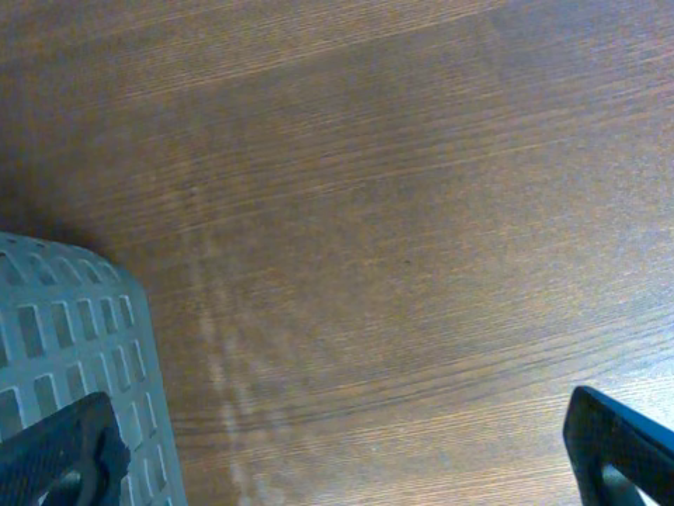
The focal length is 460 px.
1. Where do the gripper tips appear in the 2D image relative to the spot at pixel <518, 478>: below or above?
above
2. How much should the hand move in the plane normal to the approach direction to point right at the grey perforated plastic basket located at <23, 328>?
left by 0.152 metres; down by 0.053 metres
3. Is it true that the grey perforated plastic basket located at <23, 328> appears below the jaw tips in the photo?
no
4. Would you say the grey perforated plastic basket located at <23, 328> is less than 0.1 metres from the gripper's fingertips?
no
